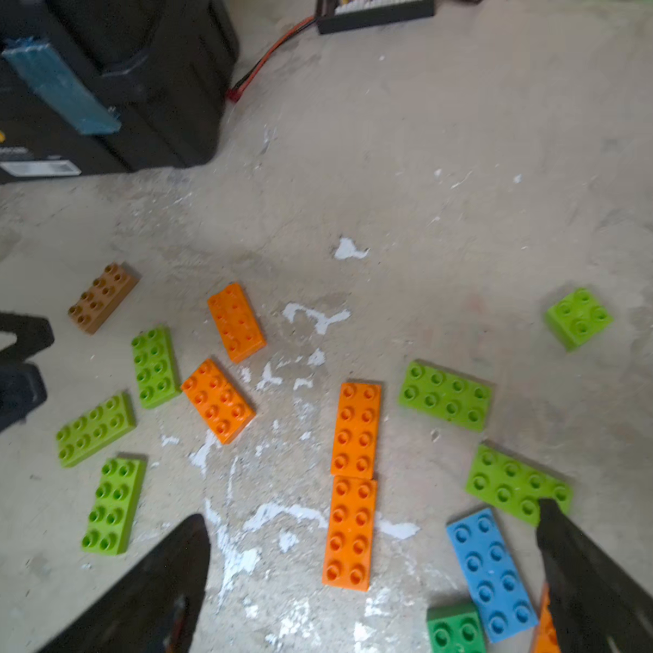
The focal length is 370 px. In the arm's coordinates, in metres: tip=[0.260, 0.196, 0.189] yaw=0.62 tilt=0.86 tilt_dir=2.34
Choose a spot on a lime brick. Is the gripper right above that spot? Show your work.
Lime brick: pixel (99, 427)
Where the gripper would land: (417, 503)
Error right in the image: about -0.264 m
Error up in the image: about 0.051 m
Image right, in the arm's axes = (cos(yaw), sin(yaw)) = (cos(0.62), sin(0.62)) = (0.814, 0.581)
Image up, in the arm's axes = (-sin(yaw), cos(yaw)) = (-0.581, 0.814)
Move = error right * image right + error up * image up = -0.264 * (0.814, 0.581) + 0.051 * (-0.581, 0.814) = (-0.245, -0.112) m
Goal = tip + move = (0.260, 0.196) + (-0.245, -0.112) = (0.015, 0.084) m
Length of the move = sqrt((-0.245)^2 + (-0.112)^2) = 0.269 m
Lined up (within 0.02 m)? 0.269 >= 0.02, so no
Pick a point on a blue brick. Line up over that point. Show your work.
Blue brick: pixel (494, 586)
Where the gripper would land: (417, 503)
Error right in the image: about 0.047 m
Error up in the image: about -0.043 m
Image right, in the arm's axes = (cos(yaw), sin(yaw)) = (cos(0.62), sin(0.62)) = (0.814, 0.581)
Image up, in the arm's axes = (-sin(yaw), cos(yaw)) = (-0.581, 0.814)
Move = error right * image right + error up * image up = 0.047 * (0.814, 0.581) + (-0.043) * (-0.581, 0.814) = (0.063, -0.008) m
Goal = tip + move = (0.260, 0.196) + (0.063, -0.008) = (0.323, 0.188) m
Length of the move = sqrt(0.063^2 + (-0.008)^2) = 0.064 m
Lined up to begin with (within 0.02 m)? 0.064 >= 0.02, so no
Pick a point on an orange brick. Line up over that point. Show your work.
Orange brick: pixel (219, 402)
Where the gripper would land: (417, 503)
Error right in the image: about -0.158 m
Error up in the image: about 0.068 m
Image right, in the arm's axes = (cos(yaw), sin(yaw)) = (cos(0.62), sin(0.62)) = (0.814, 0.581)
Image up, in the arm's axes = (-sin(yaw), cos(yaw)) = (-0.581, 0.814)
Move = error right * image right + error up * image up = -0.158 * (0.814, 0.581) + 0.068 * (-0.581, 0.814) = (-0.168, -0.036) m
Goal = tip + move = (0.260, 0.196) + (-0.168, -0.036) = (0.092, 0.160) m
Length of the move = sqrt((-0.168)^2 + (-0.036)^2) = 0.172 m
Lined up to begin with (within 0.02 m)? 0.172 >= 0.02, so no
